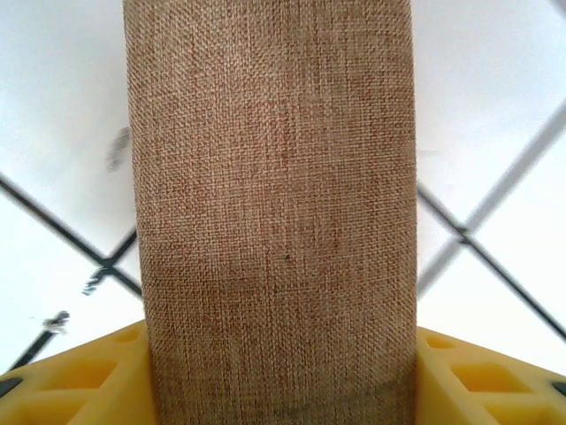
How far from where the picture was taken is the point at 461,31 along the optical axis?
0.458 feet

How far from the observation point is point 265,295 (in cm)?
7.1

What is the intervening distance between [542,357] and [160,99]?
7.43 inches

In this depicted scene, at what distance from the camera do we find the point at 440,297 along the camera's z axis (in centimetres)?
14.7

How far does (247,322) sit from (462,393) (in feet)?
0.134

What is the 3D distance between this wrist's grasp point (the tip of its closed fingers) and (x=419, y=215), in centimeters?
8.2

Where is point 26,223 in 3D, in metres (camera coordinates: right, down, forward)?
(-0.090, 0.003, 0.123)

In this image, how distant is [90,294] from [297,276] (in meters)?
0.095

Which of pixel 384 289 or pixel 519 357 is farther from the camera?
pixel 519 357

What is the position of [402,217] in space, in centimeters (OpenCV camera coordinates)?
(2.5, 0.1, 7.2)

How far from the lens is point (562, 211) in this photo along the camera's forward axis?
0.152 meters

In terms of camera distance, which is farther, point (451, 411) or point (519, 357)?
point (519, 357)

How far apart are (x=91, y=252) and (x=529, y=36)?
19.4 centimetres

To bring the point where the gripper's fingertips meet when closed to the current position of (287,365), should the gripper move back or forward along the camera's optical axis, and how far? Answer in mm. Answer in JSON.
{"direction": "back", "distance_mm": 23}

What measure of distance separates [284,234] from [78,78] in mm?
102

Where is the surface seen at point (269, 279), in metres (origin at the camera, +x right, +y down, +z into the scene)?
(-0.002, 0.013, 0.070)

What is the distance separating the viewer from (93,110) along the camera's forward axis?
4.84 inches

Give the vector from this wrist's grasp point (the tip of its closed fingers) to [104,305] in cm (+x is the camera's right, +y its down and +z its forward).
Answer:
(-6.7, 0.0, 3.5)

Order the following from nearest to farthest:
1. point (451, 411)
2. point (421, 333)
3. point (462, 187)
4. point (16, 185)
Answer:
1. point (451, 411)
2. point (421, 333)
3. point (16, 185)
4. point (462, 187)

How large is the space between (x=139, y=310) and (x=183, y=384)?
0.068m

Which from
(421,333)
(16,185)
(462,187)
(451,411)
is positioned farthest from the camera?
(462,187)

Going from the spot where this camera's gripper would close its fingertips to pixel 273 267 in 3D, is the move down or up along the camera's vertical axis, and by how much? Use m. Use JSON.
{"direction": "up", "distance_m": 0.023}

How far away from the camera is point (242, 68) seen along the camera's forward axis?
0.223 ft

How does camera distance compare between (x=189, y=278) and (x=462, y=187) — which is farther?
(x=462, y=187)

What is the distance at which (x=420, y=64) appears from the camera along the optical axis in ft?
0.454

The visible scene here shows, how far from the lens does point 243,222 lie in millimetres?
70

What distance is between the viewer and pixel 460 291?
14.8cm
